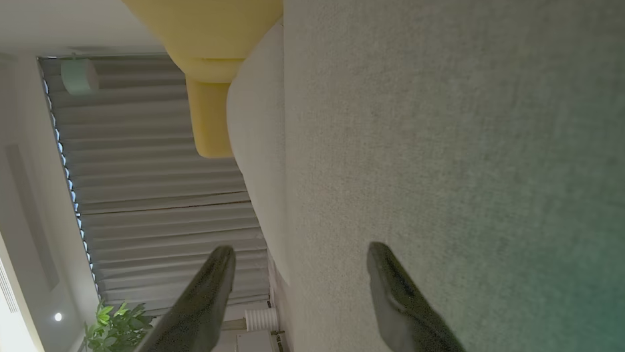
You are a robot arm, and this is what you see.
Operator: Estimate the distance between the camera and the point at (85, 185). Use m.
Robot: 3.44 m
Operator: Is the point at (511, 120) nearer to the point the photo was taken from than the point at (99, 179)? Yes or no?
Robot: yes
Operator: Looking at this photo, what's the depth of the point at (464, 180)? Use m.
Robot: 0.11 m
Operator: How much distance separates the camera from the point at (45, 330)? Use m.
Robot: 3.00 m
